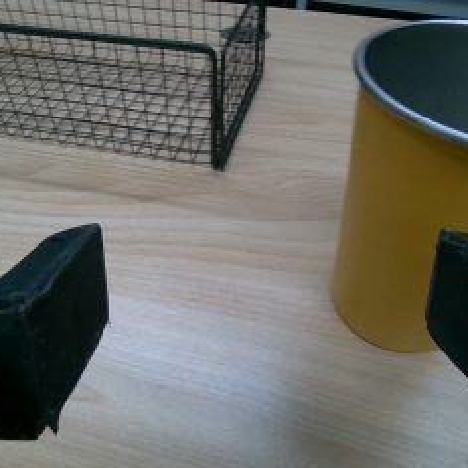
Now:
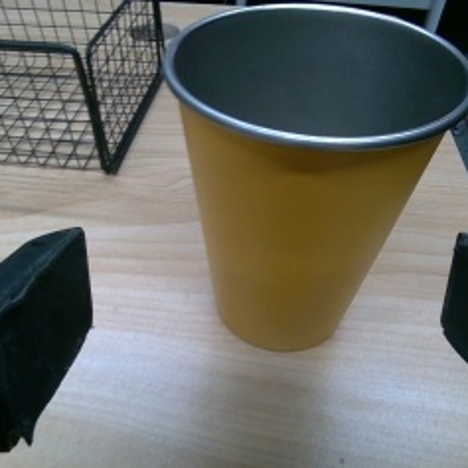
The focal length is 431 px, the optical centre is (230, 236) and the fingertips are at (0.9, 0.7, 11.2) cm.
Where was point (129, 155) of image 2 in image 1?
[233, 152]
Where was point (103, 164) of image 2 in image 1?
[215, 159]
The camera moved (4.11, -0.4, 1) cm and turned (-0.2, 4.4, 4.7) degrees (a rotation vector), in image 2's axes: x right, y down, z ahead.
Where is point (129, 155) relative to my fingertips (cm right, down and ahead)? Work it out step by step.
In image 1: (233, 152)
Lens distortion: small
With the camera's turn undone = (233, 152) rotated by (0.2, -4.4, -4.7) degrees = (193, 152)
Shift in x = 193 - 129 = 64 px
Pixels from centre = 193 - 230 = -37 px
Depth = (focal length * move right - pixels from centre * move ahead) / shift = (431 * 4.11 - (-37) * 1) / 64 = (1771.41 - (-37)) / 64 = 1808.41 / 64 = 28.3 cm
Right of the camera = (x - centre x) * depth / focal length = (129 - 230) * 28.3 / 431 = -6.6 cm
Down from the camera = (y - centre y) * depth / focal length = (155 - 236) * 28.3 / 431 = -5.3 cm
Offset = (right, down, depth) - fingertips = (-6.6, -5.3, 28.3) - (0.9, 0.7, 11.2) = (-7.5, -6.0, 17.1) cm
Would the fingertips close on that exact spot? no
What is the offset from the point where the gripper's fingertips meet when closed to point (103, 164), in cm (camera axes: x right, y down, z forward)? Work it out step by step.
In image 1: (215, 159)
Lens distortion: small
With the camera's turn undone = (215, 159) rotated by (0.2, -4.4, -4.7) degrees = (175, 160)
Shift in x = 175 - 103 = 72 px
Pixels from centre = 175 - 230 = -55 px
Depth = (focal length * move right - pixels from centre * move ahead) / shift = (431 * 4.11 - (-55) * 1) / 72 = (1771.41 - (-55)) / 72 = 1826.41 / 72 = 25.4 cm
Right of the camera = (x - centre x) * depth / focal length = (103 - 230) * 25.4 / 431 = -7.5 cm
Down from the camera = (y - centre y) * depth / focal length = (164 - 236) * 25.4 / 431 = -4.2 cm
Offset = (right, down, depth) - fingertips = (-7.5, -4.2, 25.4) - (0.9, 0.7, 11.2) = (-8.4, -4.9, 14.2) cm
Would the fingertips close on that exact spot? no
